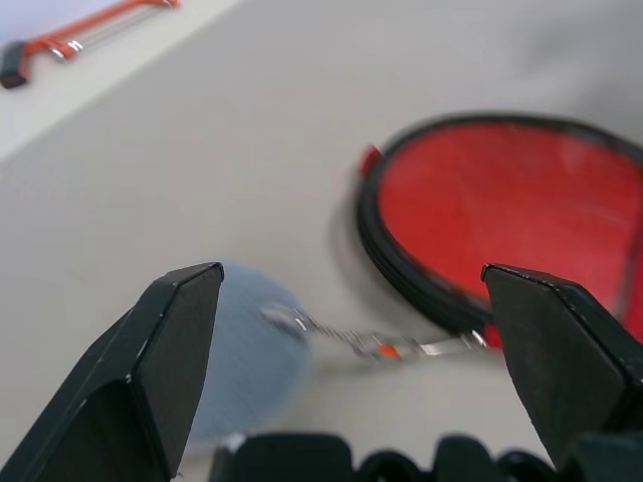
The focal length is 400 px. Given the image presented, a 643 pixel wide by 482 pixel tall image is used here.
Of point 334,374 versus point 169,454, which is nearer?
point 169,454

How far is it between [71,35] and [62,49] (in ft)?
0.129

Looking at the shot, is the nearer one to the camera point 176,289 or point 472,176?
point 176,289

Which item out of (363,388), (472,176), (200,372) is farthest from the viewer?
(472,176)

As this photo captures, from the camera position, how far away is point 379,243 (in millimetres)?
221

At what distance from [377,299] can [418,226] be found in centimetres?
5.2

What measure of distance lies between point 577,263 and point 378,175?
0.397 ft

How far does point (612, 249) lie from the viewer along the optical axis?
20.6 cm

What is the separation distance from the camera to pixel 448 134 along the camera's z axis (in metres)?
0.268

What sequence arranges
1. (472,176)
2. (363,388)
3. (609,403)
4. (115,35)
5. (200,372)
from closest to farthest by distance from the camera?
(609,403), (200,372), (363,388), (472,176), (115,35)

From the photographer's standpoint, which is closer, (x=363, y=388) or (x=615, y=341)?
(x=615, y=341)

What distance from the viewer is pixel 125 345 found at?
6.3 centimetres

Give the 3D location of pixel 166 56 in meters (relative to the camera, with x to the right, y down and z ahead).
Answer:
(-0.164, -0.197, 0.413)

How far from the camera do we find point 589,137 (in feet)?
0.842

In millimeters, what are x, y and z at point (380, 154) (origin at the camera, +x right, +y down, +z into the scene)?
(39, -59, 263)

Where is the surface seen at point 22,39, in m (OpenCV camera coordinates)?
(-0.355, -0.242, 0.463)

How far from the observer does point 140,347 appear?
63mm

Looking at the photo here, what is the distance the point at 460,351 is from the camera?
17.8cm

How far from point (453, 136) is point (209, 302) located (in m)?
0.225

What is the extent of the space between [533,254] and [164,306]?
0.198m

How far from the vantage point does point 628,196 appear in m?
0.226

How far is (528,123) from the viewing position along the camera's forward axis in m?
0.269
